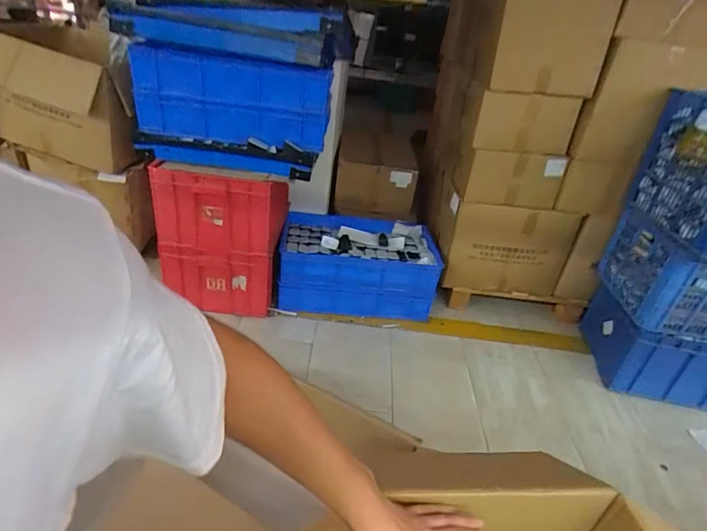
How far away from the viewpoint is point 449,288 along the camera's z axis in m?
1.871

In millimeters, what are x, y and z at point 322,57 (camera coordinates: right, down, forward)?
(-97, -639, 1364)

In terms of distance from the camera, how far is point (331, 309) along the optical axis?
1.778m

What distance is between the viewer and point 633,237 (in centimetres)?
145.3

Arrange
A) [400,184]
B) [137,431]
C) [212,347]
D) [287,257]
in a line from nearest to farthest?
[137,431]
[212,347]
[287,257]
[400,184]

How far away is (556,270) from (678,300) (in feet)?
1.475

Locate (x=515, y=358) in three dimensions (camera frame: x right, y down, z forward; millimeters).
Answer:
(605, 349, 1659)

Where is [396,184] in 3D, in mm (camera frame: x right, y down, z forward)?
(200, -376, 2047)

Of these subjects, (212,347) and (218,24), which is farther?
(218,24)

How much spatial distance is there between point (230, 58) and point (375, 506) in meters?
1.262

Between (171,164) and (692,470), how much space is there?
186.6cm

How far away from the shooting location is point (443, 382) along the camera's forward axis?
1.657 meters

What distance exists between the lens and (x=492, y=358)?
1672 mm

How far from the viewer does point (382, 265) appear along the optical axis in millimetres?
1706

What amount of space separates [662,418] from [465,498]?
50.93 inches

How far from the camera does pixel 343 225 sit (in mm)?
1956

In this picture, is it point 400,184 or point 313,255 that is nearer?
point 313,255

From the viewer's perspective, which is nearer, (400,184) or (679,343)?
(679,343)

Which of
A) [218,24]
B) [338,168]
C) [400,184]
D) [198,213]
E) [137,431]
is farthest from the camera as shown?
[338,168]

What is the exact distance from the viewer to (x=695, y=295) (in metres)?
1.289

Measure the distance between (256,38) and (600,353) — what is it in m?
1.584

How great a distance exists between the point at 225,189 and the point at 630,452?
5.048ft

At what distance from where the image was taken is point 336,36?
1289 millimetres
